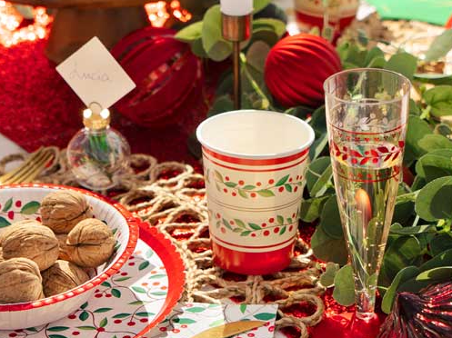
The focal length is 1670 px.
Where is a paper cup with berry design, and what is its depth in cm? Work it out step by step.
Location: (254, 187)
Endpoints: (252, 274), (256, 111)
Size in pixels = sqrt((256 - 252)^2 + (274 - 111)^2) = 163 px
Real size: about 10.6 cm
Depth = focal length * real size / size in pixels = 1670 * 10.6 / 163 = 108.6 cm
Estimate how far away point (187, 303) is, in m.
1.06
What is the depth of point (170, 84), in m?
1.29
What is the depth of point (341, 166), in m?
0.99
